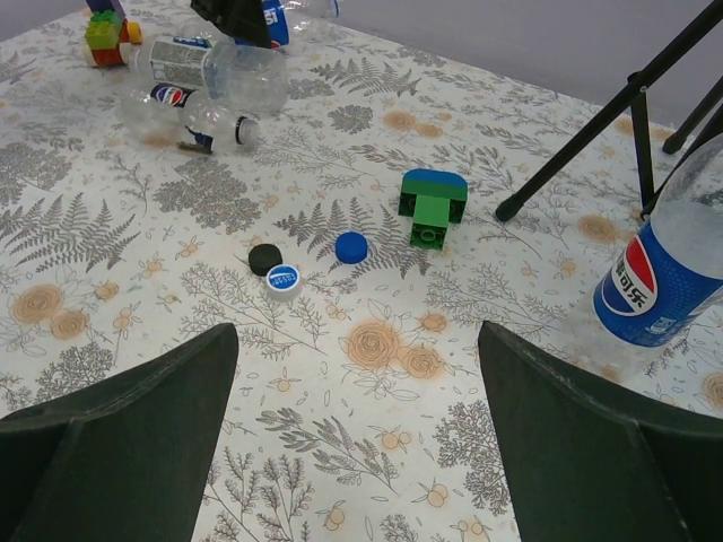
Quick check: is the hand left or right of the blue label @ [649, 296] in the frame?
Left.
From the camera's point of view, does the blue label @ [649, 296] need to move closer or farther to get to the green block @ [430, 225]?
Farther.
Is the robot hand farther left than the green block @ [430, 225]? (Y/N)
Y.
